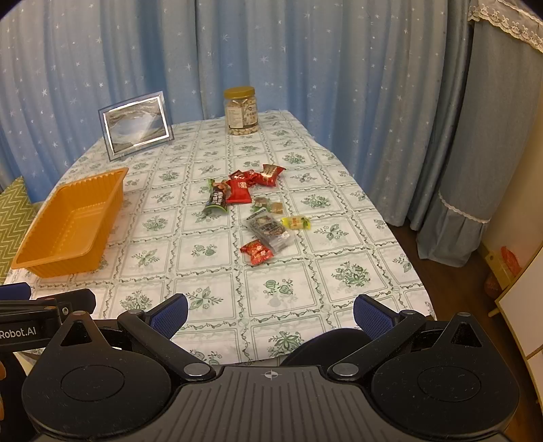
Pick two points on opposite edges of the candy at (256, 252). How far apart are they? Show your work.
True size ≈ 3.6 cm
Edges: (249, 242), (264, 261)
Apparent size = √((264 - 249)² + (261 - 242)²) = 24 px
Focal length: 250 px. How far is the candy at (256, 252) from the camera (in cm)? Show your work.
Depth = focal length · true size / apparent size = 250 · 3.6 / 24 = 37.5 cm
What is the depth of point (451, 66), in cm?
79.2
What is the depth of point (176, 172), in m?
0.577
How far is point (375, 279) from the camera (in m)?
0.328
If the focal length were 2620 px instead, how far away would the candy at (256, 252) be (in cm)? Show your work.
Depth = focal length · true size / apparent size = 2620 · 3.6 / 24 = 393.0 cm
